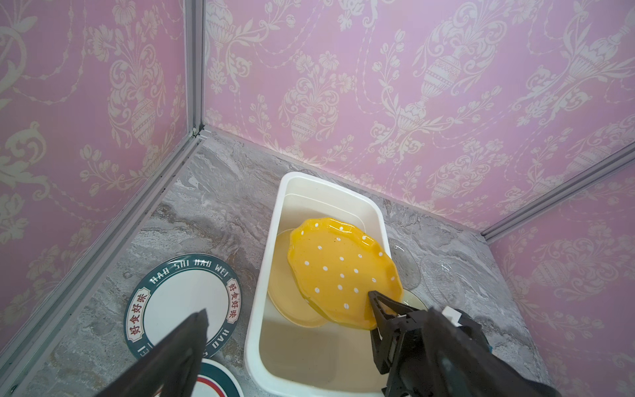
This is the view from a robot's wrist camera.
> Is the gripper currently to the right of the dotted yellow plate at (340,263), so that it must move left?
nope
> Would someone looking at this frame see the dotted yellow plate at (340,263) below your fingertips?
nope
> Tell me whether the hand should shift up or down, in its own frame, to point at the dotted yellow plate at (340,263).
down
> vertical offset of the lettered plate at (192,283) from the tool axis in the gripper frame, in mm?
down by 247 millimetres
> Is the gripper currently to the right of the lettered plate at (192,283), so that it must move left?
yep
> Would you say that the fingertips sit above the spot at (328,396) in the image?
yep
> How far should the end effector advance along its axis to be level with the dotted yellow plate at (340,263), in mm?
227 millimetres
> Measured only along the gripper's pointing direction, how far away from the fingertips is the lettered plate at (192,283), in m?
0.254 metres
